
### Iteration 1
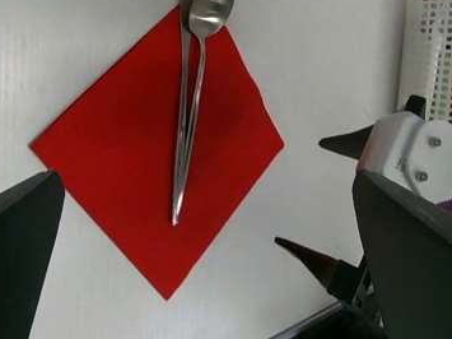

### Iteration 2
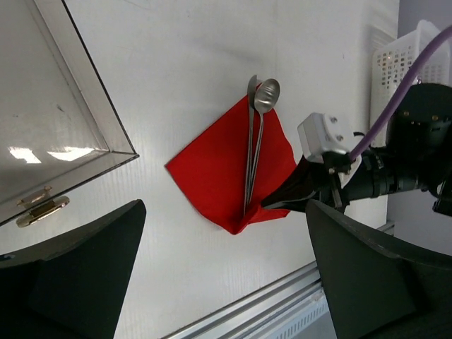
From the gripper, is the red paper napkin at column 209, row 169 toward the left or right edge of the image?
Left.
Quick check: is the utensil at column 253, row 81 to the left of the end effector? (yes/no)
No.
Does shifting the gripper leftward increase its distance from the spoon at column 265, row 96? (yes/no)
Yes.
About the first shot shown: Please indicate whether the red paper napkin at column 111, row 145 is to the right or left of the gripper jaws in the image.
Left.
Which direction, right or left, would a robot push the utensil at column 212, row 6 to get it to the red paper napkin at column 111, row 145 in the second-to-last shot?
Left.
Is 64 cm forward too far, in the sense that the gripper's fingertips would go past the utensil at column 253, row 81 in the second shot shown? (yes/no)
Yes.
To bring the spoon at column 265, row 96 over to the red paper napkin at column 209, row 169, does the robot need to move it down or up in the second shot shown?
Down.
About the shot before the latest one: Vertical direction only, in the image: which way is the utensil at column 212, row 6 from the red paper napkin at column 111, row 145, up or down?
Up.
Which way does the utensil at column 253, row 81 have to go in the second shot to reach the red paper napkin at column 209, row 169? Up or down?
Down.
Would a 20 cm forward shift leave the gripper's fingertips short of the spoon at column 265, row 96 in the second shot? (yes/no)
Yes.
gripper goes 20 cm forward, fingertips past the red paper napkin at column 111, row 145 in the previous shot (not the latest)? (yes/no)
Yes.
